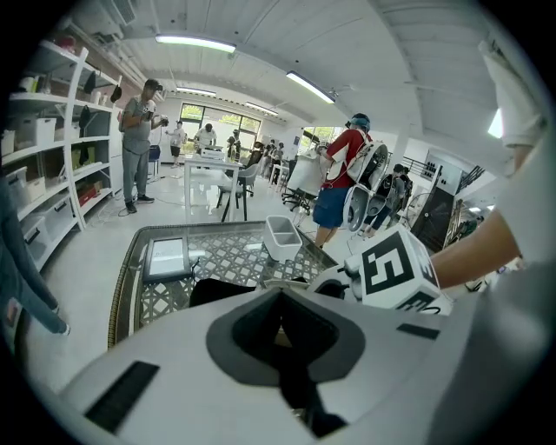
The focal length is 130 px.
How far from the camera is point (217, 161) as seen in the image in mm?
1231

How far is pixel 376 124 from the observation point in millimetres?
2470

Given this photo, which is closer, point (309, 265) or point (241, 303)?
point (241, 303)

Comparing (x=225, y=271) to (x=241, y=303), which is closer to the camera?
(x=241, y=303)

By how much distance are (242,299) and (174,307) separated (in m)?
0.24

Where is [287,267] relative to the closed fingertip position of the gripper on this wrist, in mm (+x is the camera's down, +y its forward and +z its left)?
(84, 283, -22)

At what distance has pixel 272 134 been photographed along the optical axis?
4.26 meters

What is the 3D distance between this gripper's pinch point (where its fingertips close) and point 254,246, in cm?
33.6

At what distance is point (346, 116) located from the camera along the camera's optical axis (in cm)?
263.2

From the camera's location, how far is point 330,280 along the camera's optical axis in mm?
185

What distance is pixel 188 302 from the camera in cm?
21.4

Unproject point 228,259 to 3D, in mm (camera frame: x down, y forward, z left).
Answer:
(103, 353, 138)

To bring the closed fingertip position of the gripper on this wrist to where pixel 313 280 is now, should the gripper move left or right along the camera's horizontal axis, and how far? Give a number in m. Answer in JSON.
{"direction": "right", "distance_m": 0.101}

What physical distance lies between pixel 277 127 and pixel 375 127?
323.7 centimetres

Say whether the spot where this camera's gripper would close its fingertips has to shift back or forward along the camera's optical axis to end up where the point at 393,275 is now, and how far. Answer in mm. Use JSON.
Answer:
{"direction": "back", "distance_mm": 22}

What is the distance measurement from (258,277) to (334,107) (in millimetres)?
4094

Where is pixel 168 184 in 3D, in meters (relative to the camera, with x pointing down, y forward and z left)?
(-0.861, 2.362, 2.441)

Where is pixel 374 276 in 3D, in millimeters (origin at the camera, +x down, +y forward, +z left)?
(53, 106, -96)

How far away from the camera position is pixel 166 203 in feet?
5.65

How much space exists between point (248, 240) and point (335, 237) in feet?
7.29

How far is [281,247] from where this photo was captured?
35.7cm

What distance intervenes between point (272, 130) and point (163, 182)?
12.782 ft

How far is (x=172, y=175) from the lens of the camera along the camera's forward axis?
295.4cm

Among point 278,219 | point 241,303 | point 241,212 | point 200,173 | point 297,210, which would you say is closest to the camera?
point 241,303

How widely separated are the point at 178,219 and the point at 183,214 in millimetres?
156

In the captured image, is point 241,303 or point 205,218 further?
point 205,218

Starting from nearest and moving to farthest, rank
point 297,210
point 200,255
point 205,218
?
point 200,255, point 205,218, point 297,210
